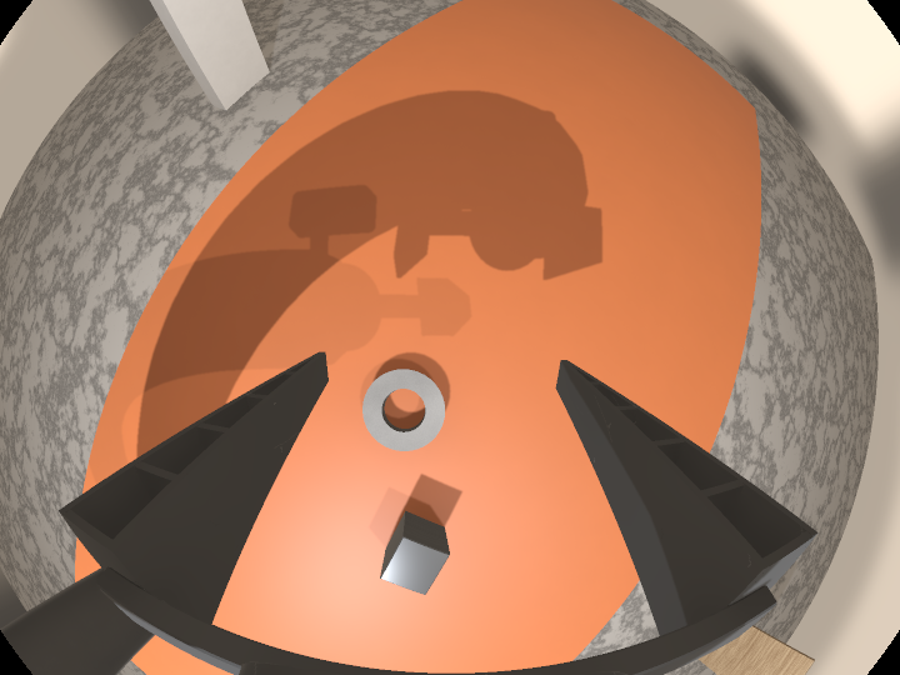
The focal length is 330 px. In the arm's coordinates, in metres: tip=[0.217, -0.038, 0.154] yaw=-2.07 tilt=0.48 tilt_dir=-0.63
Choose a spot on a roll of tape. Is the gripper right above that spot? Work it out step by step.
Roll of tape: pixel (396, 435)
Where the gripper would land: (432, 377)
Offset right in the image ≈ -0.026 m
Offset up in the image ≈ -0.045 m
Image right, in the arm's axes = (cos(yaw), sin(yaw)) = (cos(-2.07), sin(-2.07)) = (-0.479, -0.878)
Image up, in the arm's axes = (-sin(yaw), cos(yaw)) = (0.878, -0.479)
Move = offset right × image right + offset up × image up = -0.026 × (-0.479, -0.878) + (-0.045) × (0.878, -0.479) = (-0.027, 0.044) m
Goal = tip + move = (0.217, -0.038) + (-0.027, 0.044) = (0.190, 0.006) m
Distance to move = √((-0.027)² + 0.044²) = 0.052 m
Lined up (within 0.02 m)? 0.052 ≥ 0.02, so no
